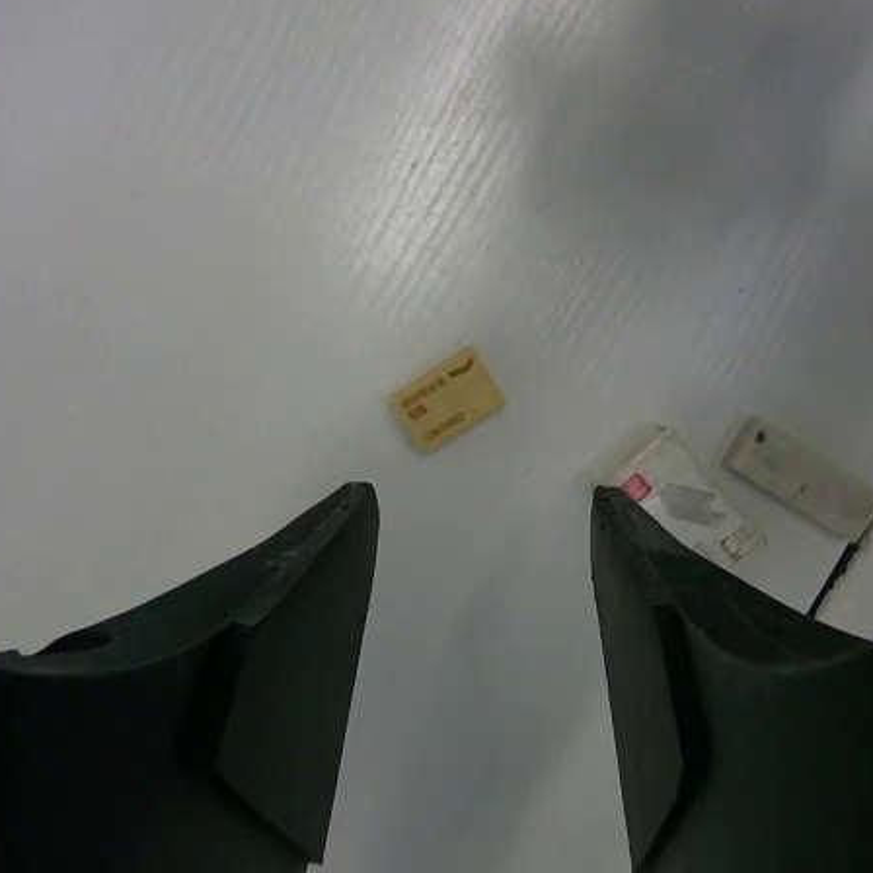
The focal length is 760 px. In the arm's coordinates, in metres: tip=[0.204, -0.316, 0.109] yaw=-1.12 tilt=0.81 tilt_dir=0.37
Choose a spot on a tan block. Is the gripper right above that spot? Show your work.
Tan block: pixel (449, 400)
Going straight down, the gripper lands at: (466, 441)
Offset right in the picture ≈ -0.006 m
Offset up in the picture ≈ 0.014 m
Picture right, in the arm's axes = (cos(yaw), sin(yaw)) = (cos(-1.12), sin(-1.12)) = (0.436, -0.900)
Picture up, in the arm's axes = (-sin(yaw), cos(yaw)) = (0.900, 0.436)
Move = offset right × picture right + offset up × picture up = -0.006 × (0.436, -0.900) + 0.014 × (0.900, 0.436) = (0.010, 0.012) m
New position = tip + move = (0.204, -0.316) + (0.010, 0.012) = (0.214, -0.304) m
Distance to move = √(0.010² + 0.012²) = 0.016 m
Lined up (within 0.02 m)? 0.016 < 0.02, so yes
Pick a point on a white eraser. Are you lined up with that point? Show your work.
White eraser: pixel (797, 478)
Going straight down, the gripper lands at: (466, 441)
Offset right in the picture ≈ 0.112 m
Offset up in the picture ≈ -0.014 m
Picture right, in the arm's axes = (cos(yaw), sin(yaw)) = (cos(-1.12), sin(-1.12)) = (0.436, -0.900)
Picture up, in the arm's axes = (-sin(yaw), cos(yaw)) = (0.900, 0.436)
Move = offset right × picture right + offset up × picture up = 0.112 × (0.436, -0.900) + (-0.014) × (0.900, 0.436) = (0.036, -0.107) m
New position = tip + move = (0.204, -0.316) + (0.036, -0.107) = (0.240, -0.423) m
Distance to move = √(0.036² + (-0.107)²) = 0.113 m
Lined up (within 0.02 m)? 0.113 ≥ 0.02, so no
